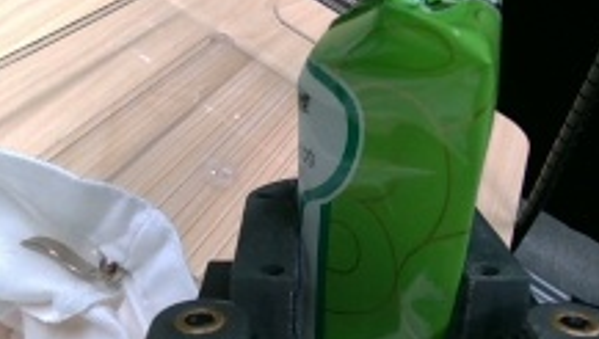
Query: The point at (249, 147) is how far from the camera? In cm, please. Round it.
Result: I'd estimate 39 centimeters.
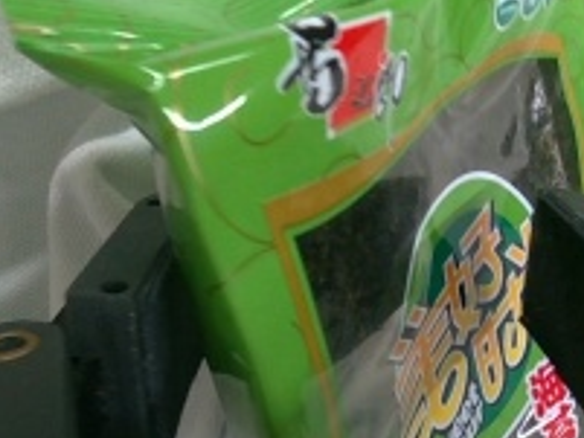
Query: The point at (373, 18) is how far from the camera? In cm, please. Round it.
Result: I'd estimate 7 centimeters.
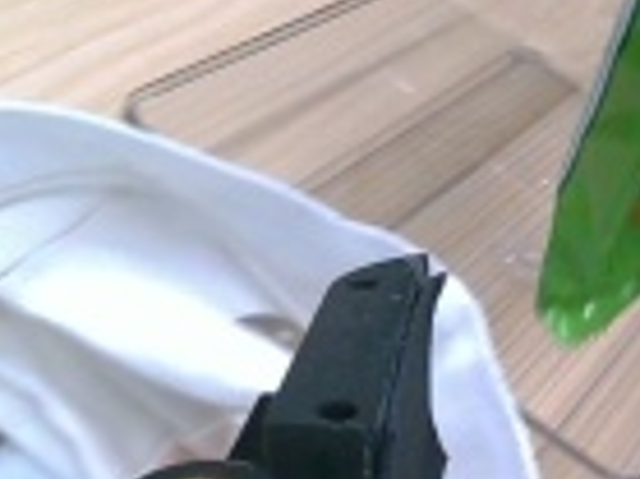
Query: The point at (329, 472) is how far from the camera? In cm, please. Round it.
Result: I'd estimate 8 centimeters.
